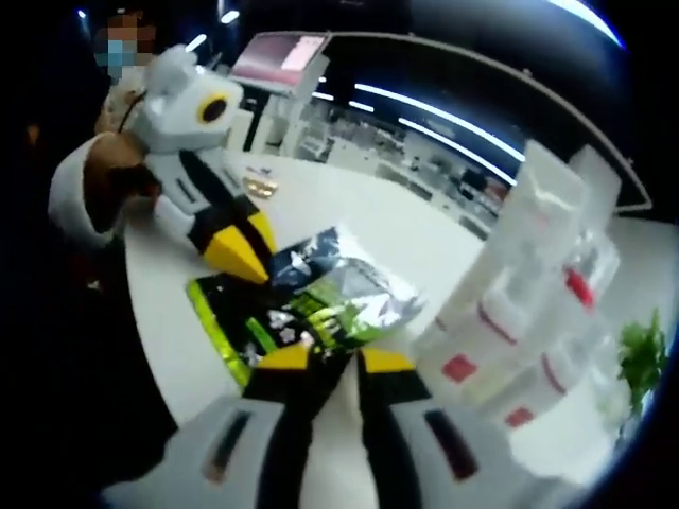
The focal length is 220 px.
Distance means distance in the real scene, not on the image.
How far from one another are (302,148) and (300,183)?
3.386m

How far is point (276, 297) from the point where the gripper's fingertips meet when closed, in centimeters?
6.2

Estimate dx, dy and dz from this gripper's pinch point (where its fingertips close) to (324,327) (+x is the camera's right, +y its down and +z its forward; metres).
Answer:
(-0.020, -0.007, 0.008)

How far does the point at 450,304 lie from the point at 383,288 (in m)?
0.053

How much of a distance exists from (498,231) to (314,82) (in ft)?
16.163

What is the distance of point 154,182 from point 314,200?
0.865ft

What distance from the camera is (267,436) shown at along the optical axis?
0.046 meters

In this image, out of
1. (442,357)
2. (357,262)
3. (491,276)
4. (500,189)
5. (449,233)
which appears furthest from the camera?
(500,189)

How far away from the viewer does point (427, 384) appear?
100 millimetres

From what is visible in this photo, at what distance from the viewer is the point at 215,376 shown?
0.089m

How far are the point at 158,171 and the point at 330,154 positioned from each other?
3.081 m

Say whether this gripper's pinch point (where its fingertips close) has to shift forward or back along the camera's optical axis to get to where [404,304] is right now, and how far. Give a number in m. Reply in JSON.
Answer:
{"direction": "forward", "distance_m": 0.027}

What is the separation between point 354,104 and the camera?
160.55 inches

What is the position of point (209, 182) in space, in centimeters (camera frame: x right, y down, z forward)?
(-10.6, -5.7, 15.7)

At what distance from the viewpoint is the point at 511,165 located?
3379 millimetres

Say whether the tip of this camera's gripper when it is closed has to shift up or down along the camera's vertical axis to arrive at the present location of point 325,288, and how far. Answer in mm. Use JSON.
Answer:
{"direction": "up", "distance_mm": 29}

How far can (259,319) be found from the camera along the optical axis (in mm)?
129

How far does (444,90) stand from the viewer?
113.86 inches

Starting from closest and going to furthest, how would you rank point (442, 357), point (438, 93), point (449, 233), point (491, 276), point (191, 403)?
1. point (191, 403)
2. point (442, 357)
3. point (491, 276)
4. point (449, 233)
5. point (438, 93)

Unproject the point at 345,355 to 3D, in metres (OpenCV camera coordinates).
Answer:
(0.005, 0.067, 0.131)

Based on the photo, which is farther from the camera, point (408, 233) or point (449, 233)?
point (449, 233)

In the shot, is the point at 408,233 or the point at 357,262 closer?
the point at 357,262

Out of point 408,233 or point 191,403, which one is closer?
point 191,403

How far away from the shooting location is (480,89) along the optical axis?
2231 millimetres

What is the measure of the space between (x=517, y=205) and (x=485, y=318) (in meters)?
0.083

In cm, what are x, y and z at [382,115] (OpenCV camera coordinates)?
(96.6, -292.3, 404.8)

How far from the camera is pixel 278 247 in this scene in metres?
0.210
